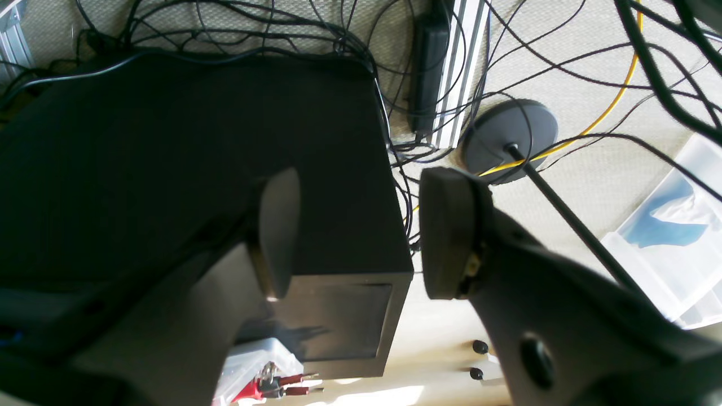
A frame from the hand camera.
Q: Need the farther of the black box near column 186, row 163 and the point at column 401, row 287 from the camera.
A: The black box near column 186, row 163.
Q: How far off is the point at column 333, row 332 from whoever took this picture? [centimetres] No need to be exact.
A: 29 cm.
Q: Give me the range from the camera to the point at column 75, row 248. [centimetres] No need to be exact.
A: 23 cm.
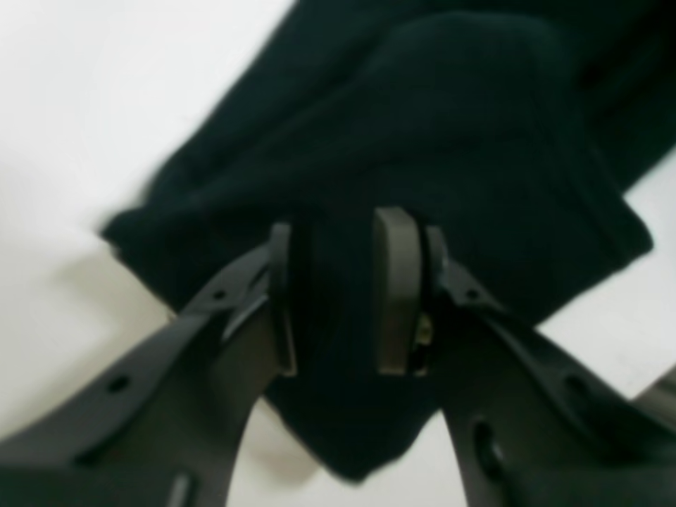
Q: How far off is the point at column 53, row 27 from whoever took this picture? [centimetres] No need to be exact.
A: 16 cm.
Q: Give me the range from the camera to the point at column 323, row 103. [centimetres] No need to be exact.
A: 15 cm.
